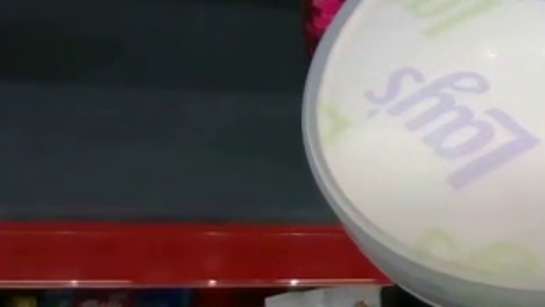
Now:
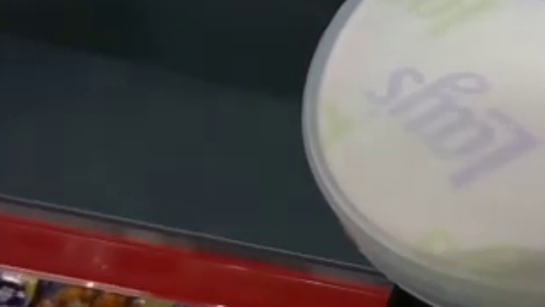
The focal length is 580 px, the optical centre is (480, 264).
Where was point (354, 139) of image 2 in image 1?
moved
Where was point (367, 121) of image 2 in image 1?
moved
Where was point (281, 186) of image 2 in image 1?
[212, 155]
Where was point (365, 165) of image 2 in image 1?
moved
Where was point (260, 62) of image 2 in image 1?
[176, 63]
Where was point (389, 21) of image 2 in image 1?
moved
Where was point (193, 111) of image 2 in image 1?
[113, 109]
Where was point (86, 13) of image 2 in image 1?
out of view
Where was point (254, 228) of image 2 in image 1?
[189, 192]
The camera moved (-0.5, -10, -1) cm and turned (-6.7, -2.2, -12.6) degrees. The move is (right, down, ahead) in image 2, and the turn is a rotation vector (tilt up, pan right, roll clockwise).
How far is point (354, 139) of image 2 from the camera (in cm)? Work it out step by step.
Same point in image 1: it moved, so can't triangulate
Depth by eye: about 7.5 cm
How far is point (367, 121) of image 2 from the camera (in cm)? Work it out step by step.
Same point in image 1: it moved, so can't triangulate
Depth by eye: about 7.5 cm
